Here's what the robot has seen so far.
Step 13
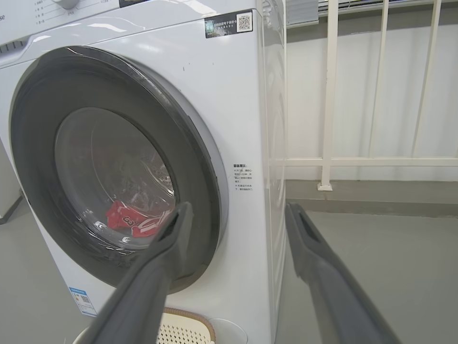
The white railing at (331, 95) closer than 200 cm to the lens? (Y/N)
Y

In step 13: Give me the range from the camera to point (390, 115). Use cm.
around 116.5 cm

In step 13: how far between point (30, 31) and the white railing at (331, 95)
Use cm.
around 116.4 cm

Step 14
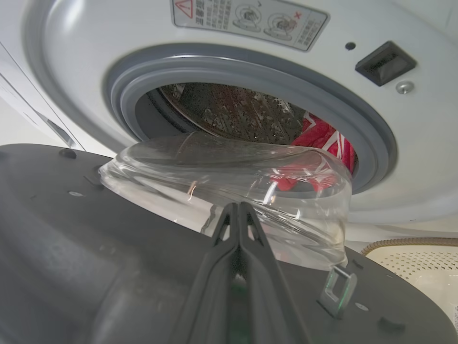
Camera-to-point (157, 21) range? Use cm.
around 16.4 cm

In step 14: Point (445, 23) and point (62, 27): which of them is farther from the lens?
point (62, 27)

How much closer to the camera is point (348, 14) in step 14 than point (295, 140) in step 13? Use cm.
124.6 cm

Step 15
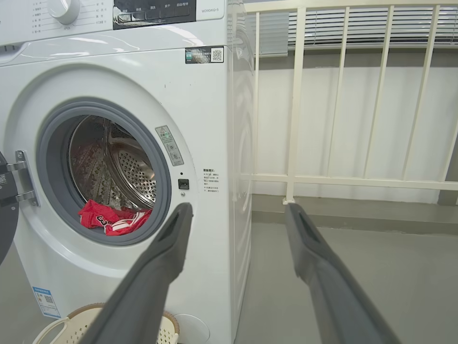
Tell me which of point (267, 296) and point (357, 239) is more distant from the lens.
point (357, 239)

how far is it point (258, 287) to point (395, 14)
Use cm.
around 136.7 cm

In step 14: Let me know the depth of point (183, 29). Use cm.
around 16.3 cm

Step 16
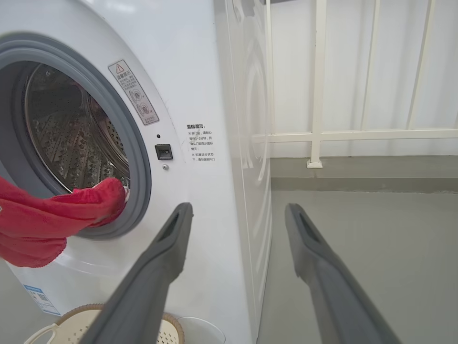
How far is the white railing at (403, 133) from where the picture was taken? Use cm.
around 106.9 cm

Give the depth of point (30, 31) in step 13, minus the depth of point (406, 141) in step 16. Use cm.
-74.0 cm

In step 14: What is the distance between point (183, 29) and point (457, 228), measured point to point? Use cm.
around 43.3 cm

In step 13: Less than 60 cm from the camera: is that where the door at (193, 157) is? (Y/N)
Y

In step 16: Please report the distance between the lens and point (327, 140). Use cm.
around 125.8 cm

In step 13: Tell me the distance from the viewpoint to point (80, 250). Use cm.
around 52.4 cm

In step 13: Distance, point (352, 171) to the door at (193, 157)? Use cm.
around 124.2 cm

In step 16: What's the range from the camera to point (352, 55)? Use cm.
around 107.8 cm

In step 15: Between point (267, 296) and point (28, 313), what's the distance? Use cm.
around 79.1 cm

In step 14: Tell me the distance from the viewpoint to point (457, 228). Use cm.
around 32.0 cm

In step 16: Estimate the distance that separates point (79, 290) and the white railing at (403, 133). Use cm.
around 134.6 cm

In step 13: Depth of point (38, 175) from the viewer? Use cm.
around 49.6 cm

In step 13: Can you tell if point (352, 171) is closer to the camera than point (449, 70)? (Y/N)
N

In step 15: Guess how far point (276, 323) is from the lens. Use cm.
around 66.4 cm

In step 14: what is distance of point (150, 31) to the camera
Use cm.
around 17.5 cm

